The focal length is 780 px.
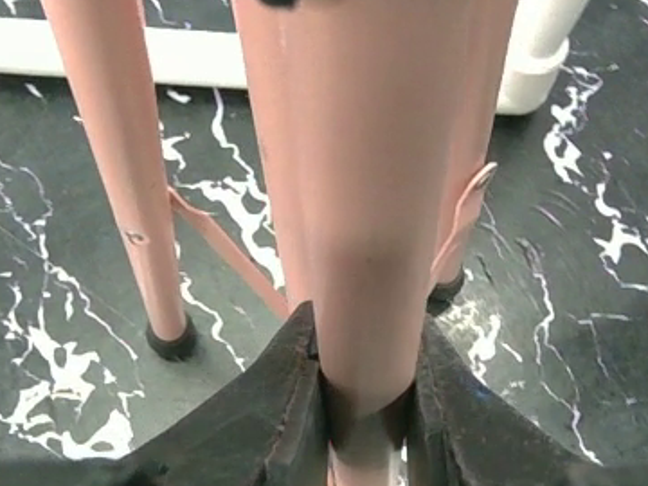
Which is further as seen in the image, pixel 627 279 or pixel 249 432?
pixel 627 279

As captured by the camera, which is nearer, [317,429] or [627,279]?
[317,429]

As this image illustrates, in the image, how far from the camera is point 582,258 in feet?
1.170

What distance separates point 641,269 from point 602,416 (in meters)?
0.073

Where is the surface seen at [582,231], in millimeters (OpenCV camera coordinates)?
(123, -6, 361)

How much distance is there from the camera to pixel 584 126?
1.250 ft

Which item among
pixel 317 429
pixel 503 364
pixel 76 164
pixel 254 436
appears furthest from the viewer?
pixel 76 164

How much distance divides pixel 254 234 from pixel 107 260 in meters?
0.066

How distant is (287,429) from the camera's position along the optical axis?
3.73 inches

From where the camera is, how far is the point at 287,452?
88 millimetres

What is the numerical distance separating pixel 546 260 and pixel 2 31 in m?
0.273

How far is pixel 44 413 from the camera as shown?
331 mm

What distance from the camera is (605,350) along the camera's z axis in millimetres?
341

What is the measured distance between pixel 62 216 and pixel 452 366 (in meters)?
0.286

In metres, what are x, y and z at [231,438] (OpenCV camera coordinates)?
(-0.010, 0.022, 0.087)

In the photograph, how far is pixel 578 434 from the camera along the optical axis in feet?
1.078

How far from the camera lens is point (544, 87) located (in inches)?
13.86

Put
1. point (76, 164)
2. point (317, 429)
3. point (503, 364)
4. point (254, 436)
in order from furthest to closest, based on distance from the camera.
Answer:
point (76, 164) > point (503, 364) > point (317, 429) > point (254, 436)

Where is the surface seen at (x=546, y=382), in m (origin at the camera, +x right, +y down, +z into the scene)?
(0.098, 0.061, 0.336)

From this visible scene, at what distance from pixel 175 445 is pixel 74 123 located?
32.0 centimetres

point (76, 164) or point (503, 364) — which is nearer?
point (503, 364)

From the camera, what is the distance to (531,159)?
1.229 ft
